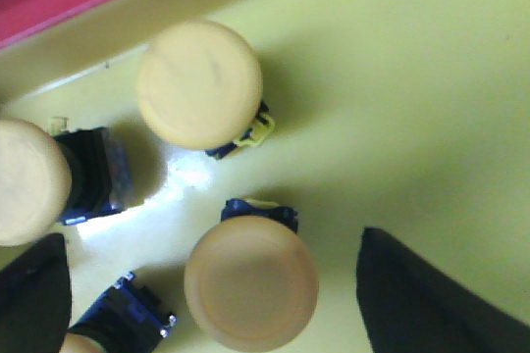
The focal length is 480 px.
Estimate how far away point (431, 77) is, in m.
0.209
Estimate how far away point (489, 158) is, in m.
0.204
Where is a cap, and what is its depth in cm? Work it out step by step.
Pixel: (199, 74)
Edge pixels: (199, 20), (199, 148)
Size in the image = 148 - 20 = 128 px
Actual size ≈ 3.9 cm
Distance = focal length · actual size / size in the image = 480 · 3.9 / 128 = 14.6 cm
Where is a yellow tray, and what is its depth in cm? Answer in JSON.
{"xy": [385, 21], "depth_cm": 21.2}
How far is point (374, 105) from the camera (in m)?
0.211
